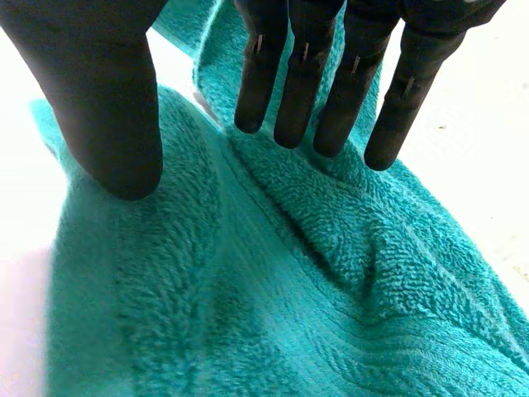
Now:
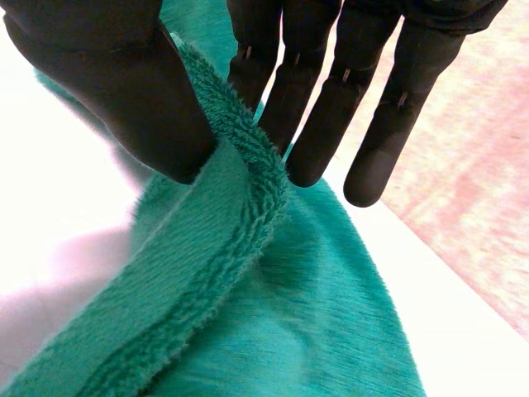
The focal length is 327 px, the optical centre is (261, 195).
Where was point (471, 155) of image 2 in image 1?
out of view
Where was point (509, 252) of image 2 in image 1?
out of view
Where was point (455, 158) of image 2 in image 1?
out of view
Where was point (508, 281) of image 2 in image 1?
out of view
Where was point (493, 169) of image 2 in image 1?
out of view
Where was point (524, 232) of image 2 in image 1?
out of view
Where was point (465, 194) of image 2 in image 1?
out of view
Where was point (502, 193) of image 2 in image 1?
out of view
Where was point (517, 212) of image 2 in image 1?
out of view
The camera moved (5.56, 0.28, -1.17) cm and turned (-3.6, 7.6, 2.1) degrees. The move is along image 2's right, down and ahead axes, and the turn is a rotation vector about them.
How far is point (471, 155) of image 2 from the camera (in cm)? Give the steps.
Match in image 1: out of view, so can't triangulate
Estimated depth ≈ 47.7 cm
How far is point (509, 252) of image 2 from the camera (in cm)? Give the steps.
Match in image 1: out of view, so can't triangulate
Estimated depth ≈ 46.8 cm
